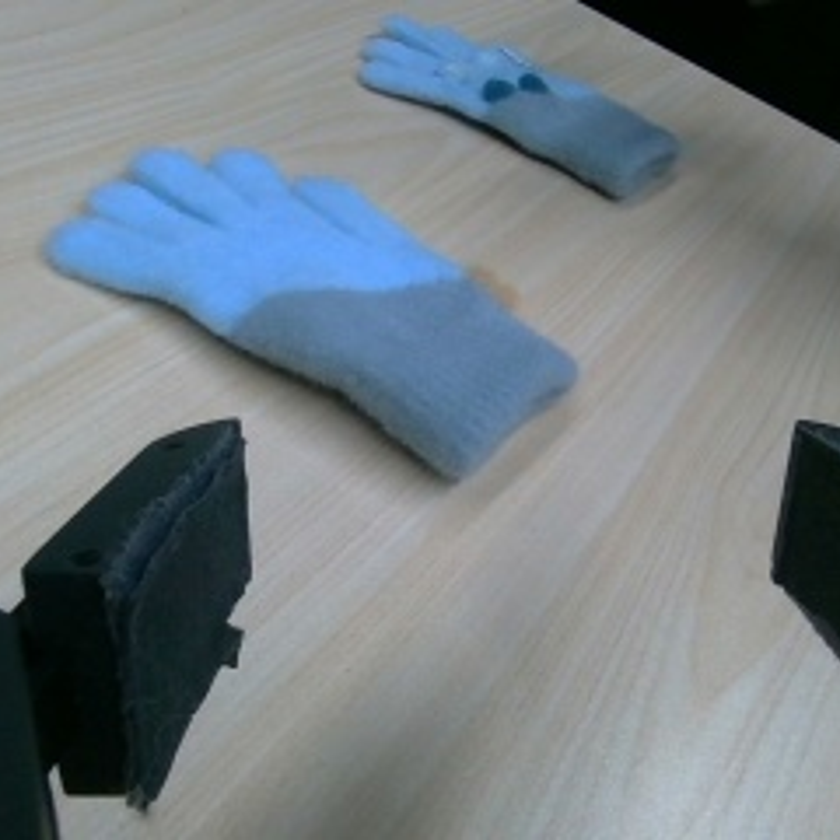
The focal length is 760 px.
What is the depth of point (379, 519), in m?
0.167
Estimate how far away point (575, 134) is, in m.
0.292
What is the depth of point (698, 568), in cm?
18.2
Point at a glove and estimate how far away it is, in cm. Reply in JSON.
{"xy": [274, 257], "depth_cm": 19.8}
